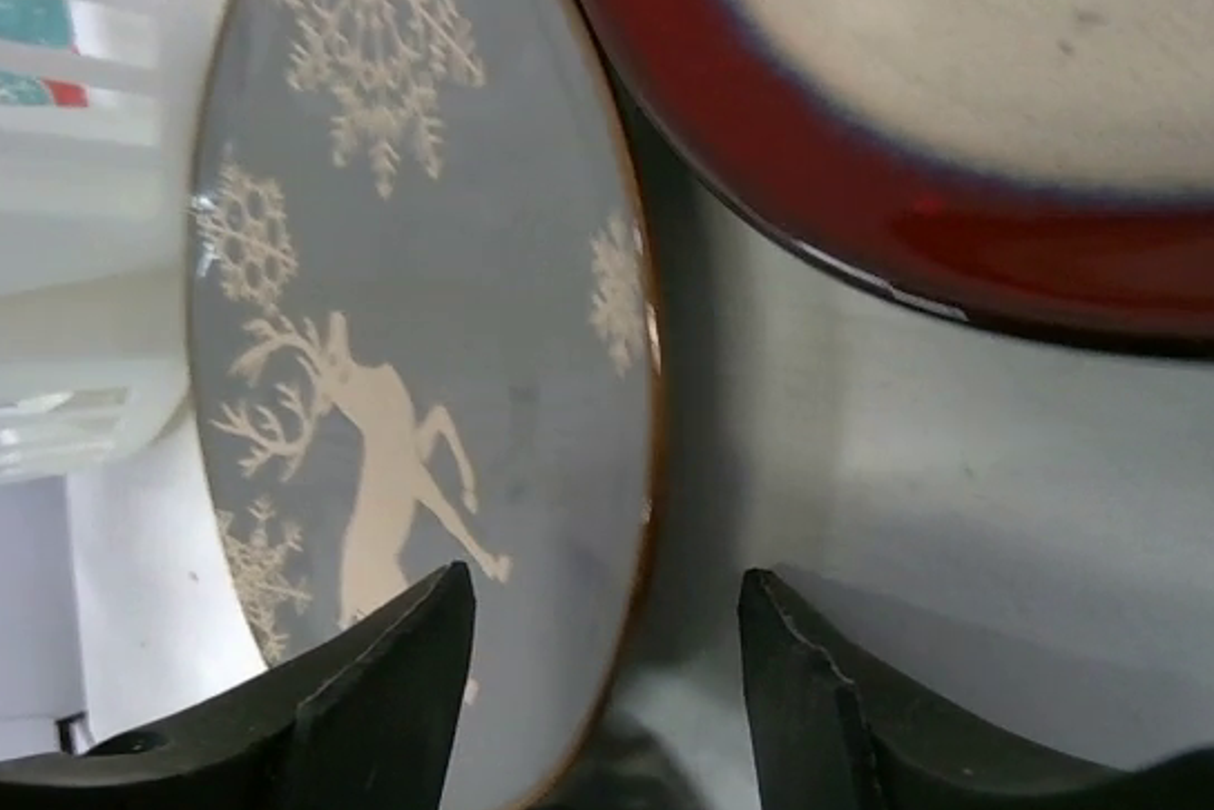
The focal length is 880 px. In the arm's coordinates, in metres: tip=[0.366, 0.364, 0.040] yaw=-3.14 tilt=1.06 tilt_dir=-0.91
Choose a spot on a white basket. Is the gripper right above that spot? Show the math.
White basket: at (54, 201)
Where the gripper would land: (624, 589)
Error right in the picture: about -0.187 m
Error up in the picture: about 0.084 m
Picture right, in the arm's axes = (cos(yaw), sin(yaw)) = (cos(-3.14), sin(-3.14)) = (-1.000, -0.002)
Picture up, in the arm's axes = (-sin(yaw), cos(yaw)) = (0.002, -1.000)
Move = error right * picture right + error up * picture up = -0.187 * (-1.000, -0.002) + 0.084 * (0.002, -1.000) = (0.187, -0.084) m
New position = tip + move = (0.366, 0.364) + (0.187, -0.084) = (0.553, 0.280) m
Distance to move = sqrt(0.187^2 + (-0.084)^2) = 0.205 m
Lined up (within 0.02 m)? 0.205 >= 0.02, so no
